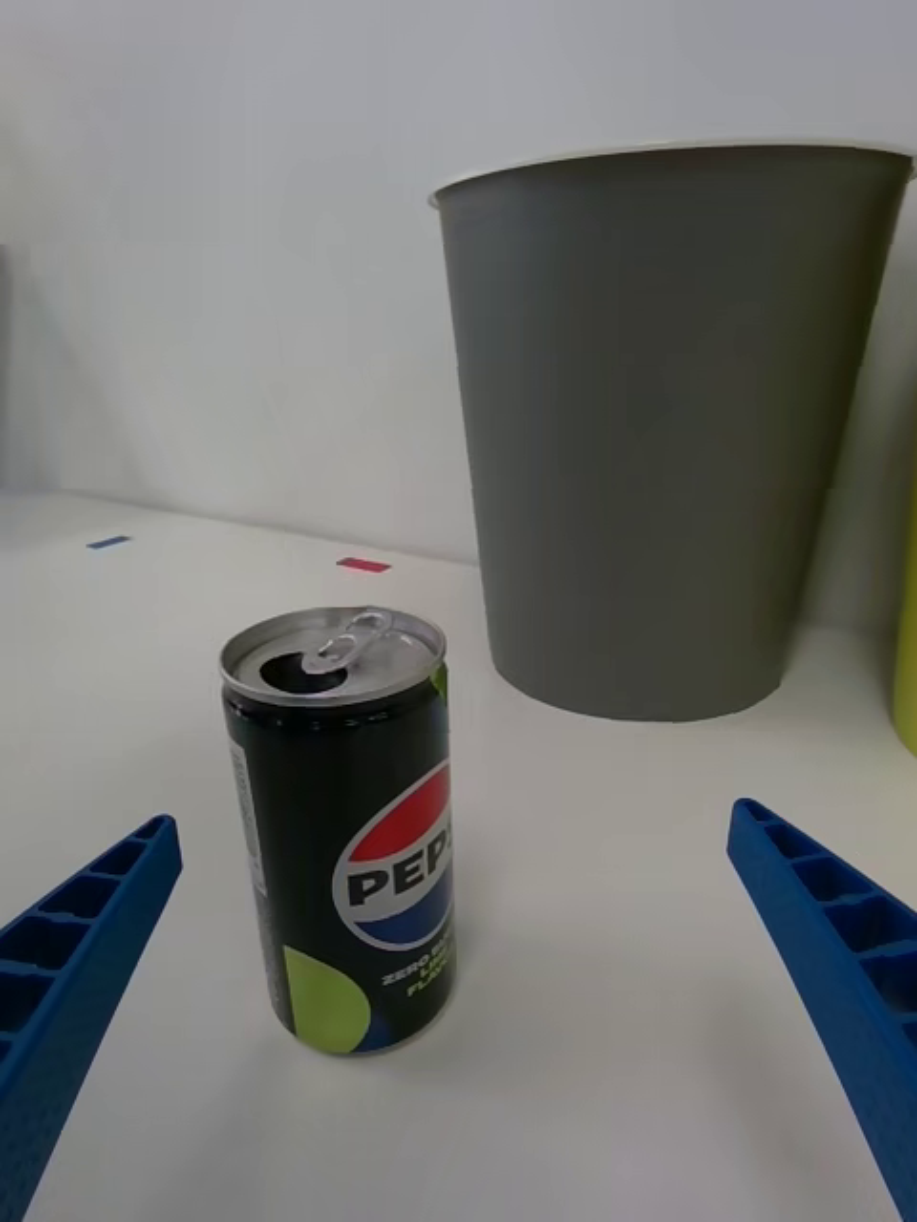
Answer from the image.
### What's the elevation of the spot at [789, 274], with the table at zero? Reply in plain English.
It's 18.6cm up.

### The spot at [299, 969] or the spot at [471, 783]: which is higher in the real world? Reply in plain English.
It's the spot at [299, 969].

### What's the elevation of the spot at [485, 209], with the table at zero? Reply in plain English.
Its height is 21.3cm.

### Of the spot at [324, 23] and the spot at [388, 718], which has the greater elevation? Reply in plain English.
It's the spot at [324, 23].

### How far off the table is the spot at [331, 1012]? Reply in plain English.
Its height is 1.7cm.

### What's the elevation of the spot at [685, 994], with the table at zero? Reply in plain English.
Its height is 0.0cm.

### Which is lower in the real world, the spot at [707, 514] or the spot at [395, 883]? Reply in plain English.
It's the spot at [395, 883].

